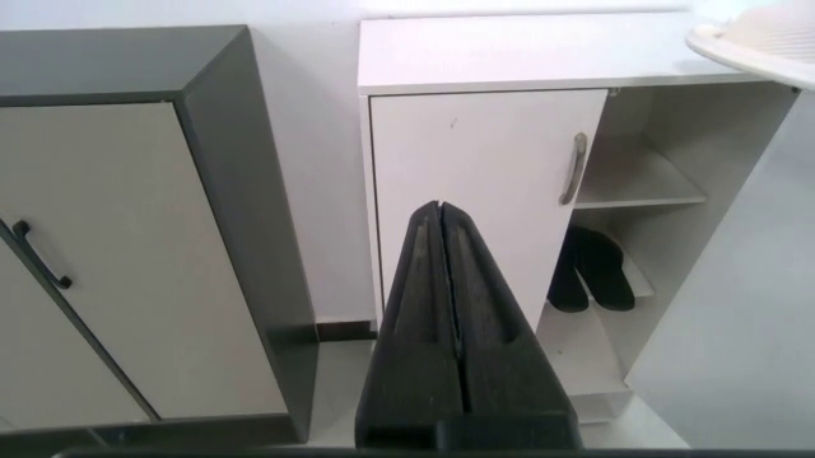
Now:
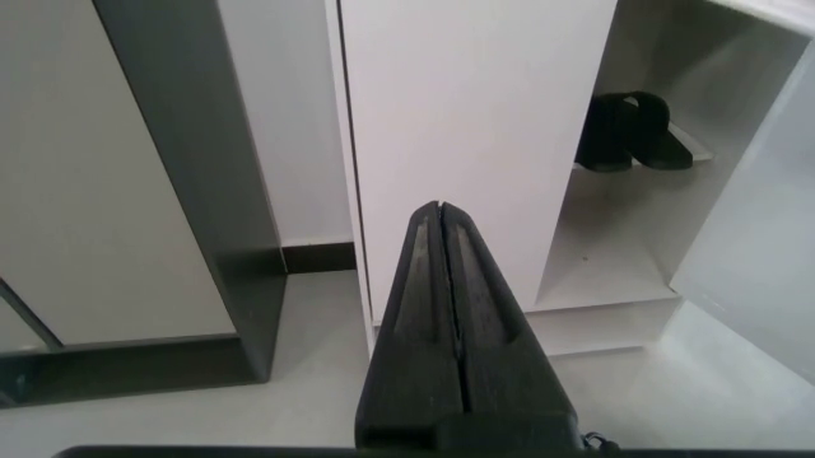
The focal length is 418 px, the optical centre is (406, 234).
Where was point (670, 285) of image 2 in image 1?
[625, 381]
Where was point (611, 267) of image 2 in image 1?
[580, 361]
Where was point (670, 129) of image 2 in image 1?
[623, 269]
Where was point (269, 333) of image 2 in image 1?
[308, 401]
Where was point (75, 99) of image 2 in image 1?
[200, 288]
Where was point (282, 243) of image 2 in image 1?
[316, 320]
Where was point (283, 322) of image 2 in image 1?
[317, 386]
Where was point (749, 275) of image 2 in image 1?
[676, 389]
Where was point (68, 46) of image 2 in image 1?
[201, 264]
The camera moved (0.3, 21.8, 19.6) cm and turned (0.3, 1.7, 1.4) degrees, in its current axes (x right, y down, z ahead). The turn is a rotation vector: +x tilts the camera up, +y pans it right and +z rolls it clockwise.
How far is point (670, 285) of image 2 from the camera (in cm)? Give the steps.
Same point in image 1: (625, 381)
Lens distortion: small
Corrected for the turn = (625, 381) rotated by (-0.3, -1.7, -1.4) degrees = (613, 376)
Parallax in y = 376 − 285 = 91 px
Pixels from centre = 376 − 234 = 142 px
Depth = (focal length × move down − pixels from centre × move ahead) ÷ parallax = (418 × 21.8 − 142 × 19.6) ÷ 91 = (9112.4 − 2783.2) ÷ 91 = 6329.2 ÷ 91 = 69.6 cm
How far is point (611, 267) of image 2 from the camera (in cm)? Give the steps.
Same point in image 1: (580, 361)
Lens distortion: small
Corrected for the turn = (580, 361) rotated by (-0.3, -1.7, -1.4) degrees = (569, 358)
Parallax in y = 358 − 267 = 91 px
Pixels from centre = 358 − 234 = 124 px
Depth = (focal length × move down − pixels from centre × move ahead) ÷ parallax = (418 × 21.8 − 124 × 19.6) ÷ 91 = (9112.4 − 2430.4) ÷ 91 = 6682 ÷ 91 = 73.4 cm
